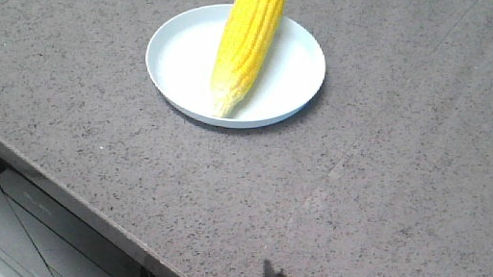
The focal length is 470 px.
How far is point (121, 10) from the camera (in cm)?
55.1
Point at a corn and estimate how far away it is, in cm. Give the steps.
Location: (254, 17)
Edges: (221, 38), (264, 54)
Size in pixels = √((264 - 221)² + (54 - 38)²) = 46 px
Real size ≈ 4.5 cm
Depth = focal length × real size / size in pixels = 470 × 4.5 / 46 = 46.0 cm
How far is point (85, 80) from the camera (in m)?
0.478
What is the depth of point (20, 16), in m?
0.528
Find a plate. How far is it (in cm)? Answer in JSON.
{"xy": [181, 51], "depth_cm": 51.0}
